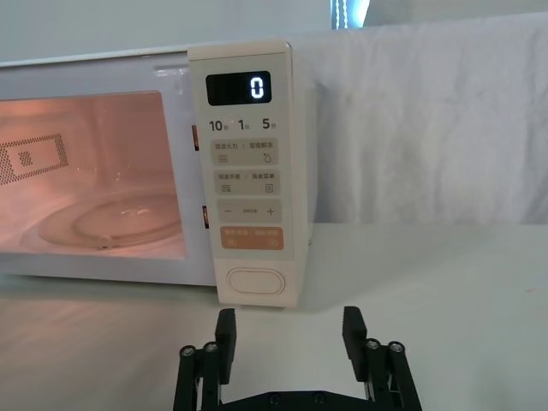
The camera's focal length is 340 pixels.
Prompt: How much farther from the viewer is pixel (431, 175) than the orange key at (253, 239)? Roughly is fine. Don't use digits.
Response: two hundred seventy-one millimetres

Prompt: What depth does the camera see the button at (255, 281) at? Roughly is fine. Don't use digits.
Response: three hundred twenty-four millimetres

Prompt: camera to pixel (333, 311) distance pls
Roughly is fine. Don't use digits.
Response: three hundred forty-four millimetres

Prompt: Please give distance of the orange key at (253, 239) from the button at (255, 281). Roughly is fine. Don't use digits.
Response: forty-five millimetres

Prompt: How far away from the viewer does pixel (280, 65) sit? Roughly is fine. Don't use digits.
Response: two hundred fifty-five millimetres

